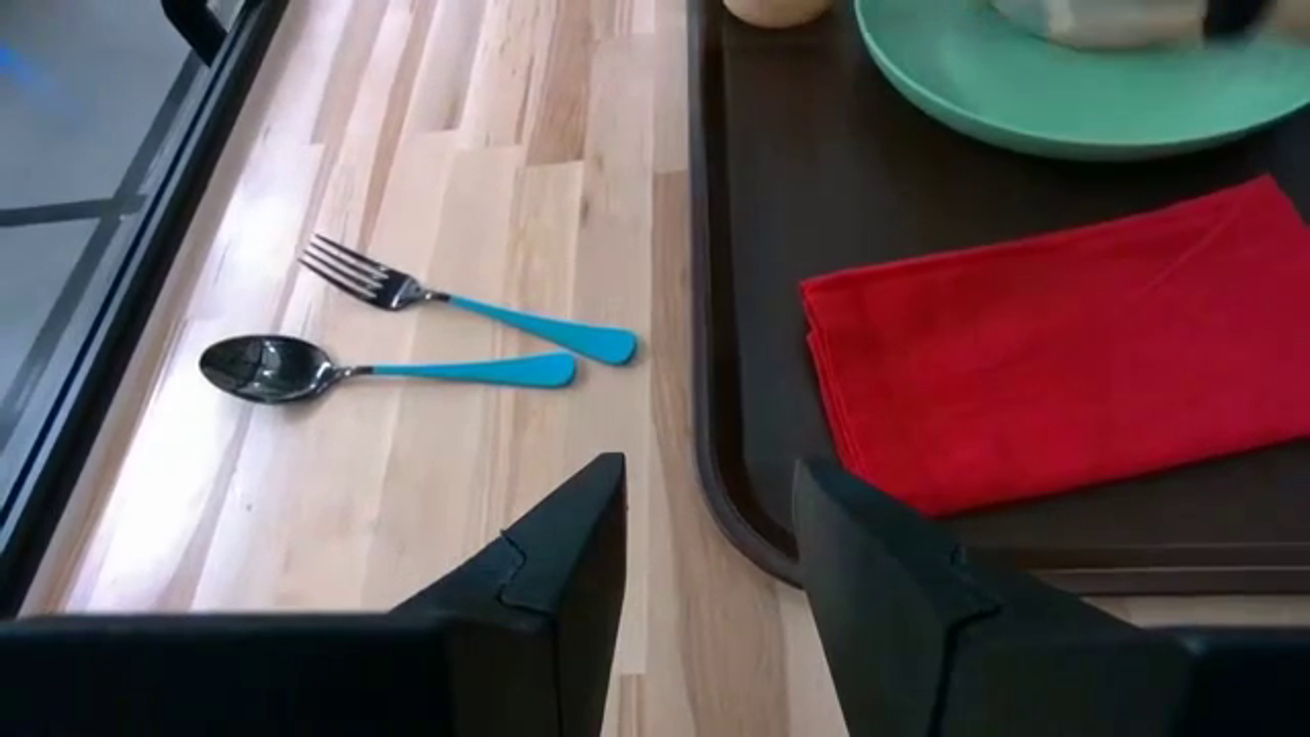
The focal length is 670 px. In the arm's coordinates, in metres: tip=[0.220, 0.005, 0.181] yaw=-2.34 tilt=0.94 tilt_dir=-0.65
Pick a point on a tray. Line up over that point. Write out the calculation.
Tray: pixel (762, 308)
Where the gripper would land: (767, 672)
Offset right in the image ≈ 0.013 m
Offset up in the image ≈ 0.169 m
Image right, in the arm's axes = (cos(yaw), sin(yaw)) = (cos(-2.34), sin(-2.34)) = (-0.696, -0.718)
Image up, in the arm's axes = (-sin(yaw), cos(yaw)) = (0.718, -0.696)
Move = offset right * image right + offset up * image up = 0.013 * (-0.696, -0.718) + 0.169 * (0.718, -0.696) = (0.112, -0.127) m
Target = tip + move = (0.220, 0.005) + (0.112, -0.127) = (0.332, -0.122) m
Length of the move = sqrt(0.112^2 + (-0.127)^2) = 0.169 m
Lined up to begin with (within 0.02 m)? 0.169 >= 0.02, so no
